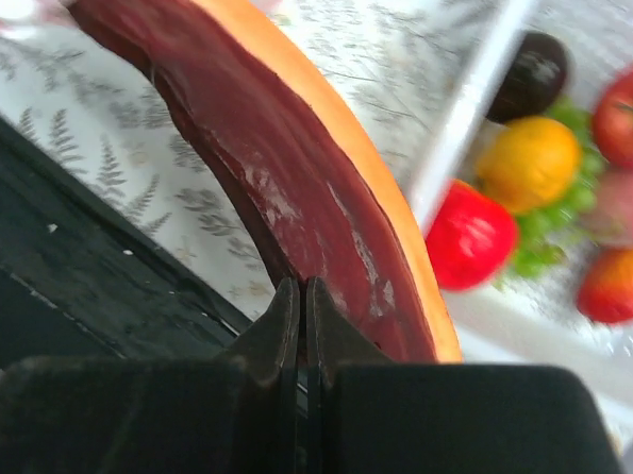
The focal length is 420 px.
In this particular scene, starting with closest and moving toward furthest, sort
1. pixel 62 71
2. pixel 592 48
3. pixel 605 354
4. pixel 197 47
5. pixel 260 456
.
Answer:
pixel 260 456
pixel 197 47
pixel 62 71
pixel 592 48
pixel 605 354

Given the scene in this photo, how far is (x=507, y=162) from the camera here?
0.896ft

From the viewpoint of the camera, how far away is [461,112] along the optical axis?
229 mm

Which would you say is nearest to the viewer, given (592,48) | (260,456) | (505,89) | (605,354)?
(260,456)

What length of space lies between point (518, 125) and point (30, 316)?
1.168ft

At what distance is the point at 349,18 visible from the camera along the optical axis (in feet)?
1.017

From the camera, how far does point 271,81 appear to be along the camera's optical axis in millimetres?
132

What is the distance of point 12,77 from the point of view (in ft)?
0.854

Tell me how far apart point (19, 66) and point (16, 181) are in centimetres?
7.4

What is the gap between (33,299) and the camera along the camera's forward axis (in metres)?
0.281

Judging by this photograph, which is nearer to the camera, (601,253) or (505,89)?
(505,89)

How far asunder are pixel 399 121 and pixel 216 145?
0.751 feet

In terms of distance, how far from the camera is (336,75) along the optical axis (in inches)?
12.33

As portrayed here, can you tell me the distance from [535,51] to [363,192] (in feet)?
0.733

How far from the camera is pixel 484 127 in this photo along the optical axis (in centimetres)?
33.8

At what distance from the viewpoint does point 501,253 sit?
0.925 ft

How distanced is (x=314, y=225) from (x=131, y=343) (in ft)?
0.740

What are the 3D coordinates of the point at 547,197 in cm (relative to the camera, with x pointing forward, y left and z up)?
(28.0, -15.4, 2.7)

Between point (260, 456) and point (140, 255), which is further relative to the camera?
point (140, 255)

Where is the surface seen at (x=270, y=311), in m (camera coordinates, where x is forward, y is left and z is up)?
(0.107, 0.012, -0.019)

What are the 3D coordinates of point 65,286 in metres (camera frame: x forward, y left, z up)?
(0.285, 0.175, -0.034)

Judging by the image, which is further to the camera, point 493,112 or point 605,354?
point 605,354

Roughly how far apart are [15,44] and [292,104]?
236 mm
